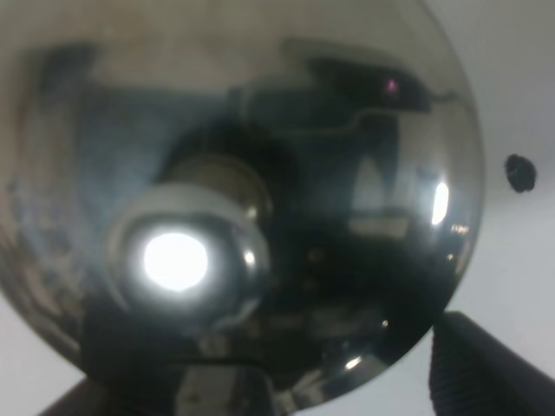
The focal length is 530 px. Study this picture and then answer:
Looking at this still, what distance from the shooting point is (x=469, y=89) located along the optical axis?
15.3 centimetres

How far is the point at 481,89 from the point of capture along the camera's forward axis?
154 mm

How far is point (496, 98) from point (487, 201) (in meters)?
0.031

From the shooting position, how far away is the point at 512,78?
15.2 cm

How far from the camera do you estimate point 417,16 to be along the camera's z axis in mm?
149

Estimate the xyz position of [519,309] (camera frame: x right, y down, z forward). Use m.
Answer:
(0.076, 0.032, 0.170)

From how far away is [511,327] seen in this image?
171 mm

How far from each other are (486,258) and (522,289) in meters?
0.016

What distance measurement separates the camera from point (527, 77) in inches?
5.98

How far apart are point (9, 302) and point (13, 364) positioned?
2.6 centimetres

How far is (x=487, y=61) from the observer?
0.152m

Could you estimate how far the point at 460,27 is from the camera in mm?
150

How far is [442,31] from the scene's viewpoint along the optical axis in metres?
0.150

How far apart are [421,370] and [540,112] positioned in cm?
9.0

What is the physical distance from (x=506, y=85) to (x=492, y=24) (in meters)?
0.017

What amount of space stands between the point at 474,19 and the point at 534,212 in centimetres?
6.0

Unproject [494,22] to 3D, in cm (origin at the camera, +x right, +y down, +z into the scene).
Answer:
(6.0, -5.2, 14.9)

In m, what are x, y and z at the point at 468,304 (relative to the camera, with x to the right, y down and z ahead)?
(0.060, 0.031, 0.170)
